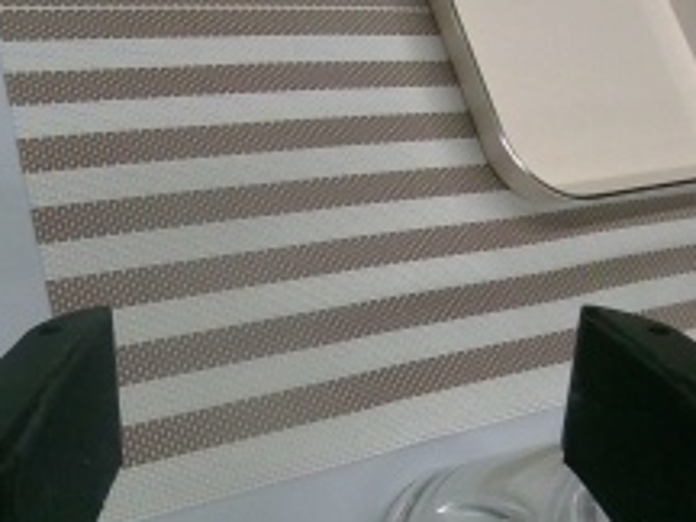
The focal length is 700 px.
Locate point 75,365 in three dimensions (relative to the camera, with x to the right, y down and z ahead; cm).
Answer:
(-3.2, 1.2, 7.9)

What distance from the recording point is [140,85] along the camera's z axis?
22.6 centimetres

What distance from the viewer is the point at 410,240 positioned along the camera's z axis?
24.9 cm

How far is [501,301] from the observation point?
0.257m

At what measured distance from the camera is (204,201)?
22.1cm

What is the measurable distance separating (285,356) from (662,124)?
0.690 ft

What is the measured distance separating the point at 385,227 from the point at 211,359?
79 millimetres

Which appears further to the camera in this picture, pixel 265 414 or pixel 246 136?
pixel 246 136

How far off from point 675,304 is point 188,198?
0.652ft

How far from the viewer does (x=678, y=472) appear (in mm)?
82

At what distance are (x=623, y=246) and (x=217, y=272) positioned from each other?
0.168m

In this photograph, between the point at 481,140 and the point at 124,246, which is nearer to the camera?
the point at 124,246

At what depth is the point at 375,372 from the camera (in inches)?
8.88

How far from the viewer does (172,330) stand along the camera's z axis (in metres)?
0.202

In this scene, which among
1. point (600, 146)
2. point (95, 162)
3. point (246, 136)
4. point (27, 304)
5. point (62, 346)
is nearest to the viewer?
point (62, 346)

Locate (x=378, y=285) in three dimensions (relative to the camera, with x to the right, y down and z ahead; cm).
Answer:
(1.0, 0.8, 23.8)

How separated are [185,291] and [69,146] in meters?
0.057

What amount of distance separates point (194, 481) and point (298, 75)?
0.476ft

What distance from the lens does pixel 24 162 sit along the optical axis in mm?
201

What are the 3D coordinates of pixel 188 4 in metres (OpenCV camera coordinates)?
(-0.056, -0.089, 0.245)

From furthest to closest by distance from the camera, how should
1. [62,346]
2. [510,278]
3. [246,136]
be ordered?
[510,278], [246,136], [62,346]

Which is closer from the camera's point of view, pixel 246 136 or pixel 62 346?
pixel 62 346

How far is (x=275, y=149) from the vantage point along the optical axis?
0.785ft
